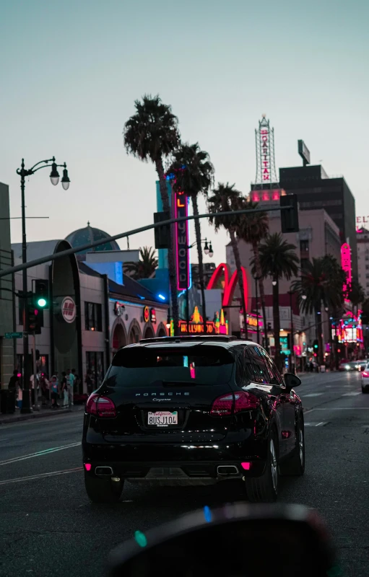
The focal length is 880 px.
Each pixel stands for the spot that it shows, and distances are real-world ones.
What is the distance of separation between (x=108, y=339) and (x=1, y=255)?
15817mm

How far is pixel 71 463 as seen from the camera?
13.8 meters

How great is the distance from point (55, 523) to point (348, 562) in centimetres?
310

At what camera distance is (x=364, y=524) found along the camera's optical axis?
813 centimetres

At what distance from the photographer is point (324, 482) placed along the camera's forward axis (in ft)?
36.0

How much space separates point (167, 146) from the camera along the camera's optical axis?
49000 mm

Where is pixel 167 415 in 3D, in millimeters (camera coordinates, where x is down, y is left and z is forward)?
(1268, 165, 8797)

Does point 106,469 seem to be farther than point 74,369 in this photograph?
No

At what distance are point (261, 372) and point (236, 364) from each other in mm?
1173

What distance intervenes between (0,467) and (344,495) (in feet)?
20.2

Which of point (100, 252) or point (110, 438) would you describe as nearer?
point (110, 438)

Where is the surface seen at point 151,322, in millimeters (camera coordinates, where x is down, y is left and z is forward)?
(2475, 2449, 65188)

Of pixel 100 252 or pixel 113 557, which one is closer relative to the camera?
pixel 113 557

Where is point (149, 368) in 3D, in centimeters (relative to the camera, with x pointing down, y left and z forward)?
(84, 36, 920)

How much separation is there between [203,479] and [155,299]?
6125 centimetres

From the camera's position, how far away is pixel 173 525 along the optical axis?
7.59 feet

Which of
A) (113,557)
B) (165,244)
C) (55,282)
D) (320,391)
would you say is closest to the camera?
(113,557)

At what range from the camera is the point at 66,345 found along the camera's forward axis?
51.1 meters

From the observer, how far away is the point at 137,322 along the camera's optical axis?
62344mm

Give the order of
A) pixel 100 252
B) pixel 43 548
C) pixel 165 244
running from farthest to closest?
pixel 100 252 → pixel 165 244 → pixel 43 548

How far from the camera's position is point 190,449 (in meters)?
8.58

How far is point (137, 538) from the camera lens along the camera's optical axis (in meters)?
2.47

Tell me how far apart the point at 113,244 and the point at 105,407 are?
65.9 meters
